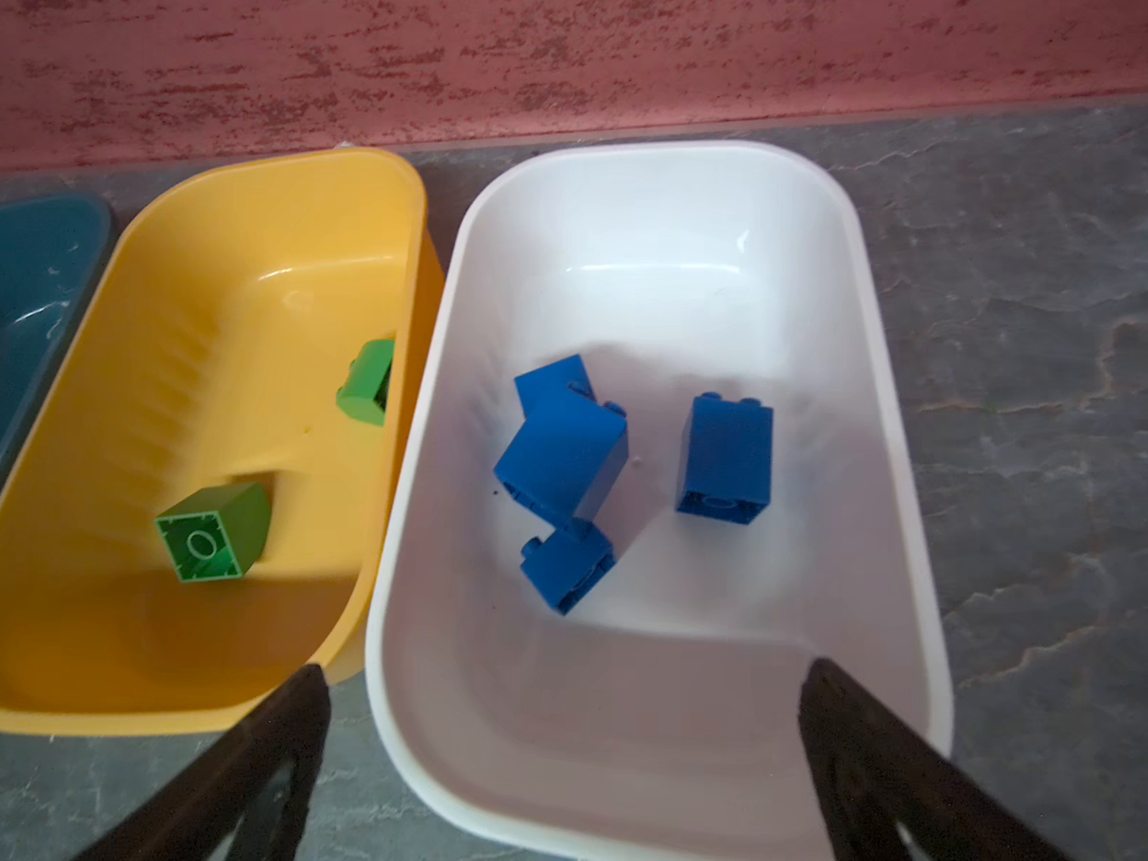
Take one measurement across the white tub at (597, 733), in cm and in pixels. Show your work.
Real span ≈ 16.3 cm
Edge pixels: (394, 500), (915, 500)
Apparent span = 915 - 394 = 521 px
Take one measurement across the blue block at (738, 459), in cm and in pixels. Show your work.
Real span ≈ 3.4 cm
Edge pixels: (682, 454), (771, 462)
Apparent span = sqrt((771 - 682)^2 + (462 - 454)^2) = 89 px
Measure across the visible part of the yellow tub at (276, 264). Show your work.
Real span ≈ 24.4 cm
Edge pixels: (134, 734), (255, 161)
Apparent span = sqrt((255 - 134)^2 + (734 - 161)^2) = 586 px
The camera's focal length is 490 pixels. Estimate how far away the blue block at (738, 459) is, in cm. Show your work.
Depth = focal length * real span / apparent span = 490 * 3.4 / 89 = 18.7 cm
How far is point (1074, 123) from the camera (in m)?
0.277
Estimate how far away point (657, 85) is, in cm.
32.7
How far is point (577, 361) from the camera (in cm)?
21.6
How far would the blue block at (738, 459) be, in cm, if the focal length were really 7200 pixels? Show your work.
Depth = focal length * real span / apparent span = 7200 * 3.4 / 89 = 275.1 cm
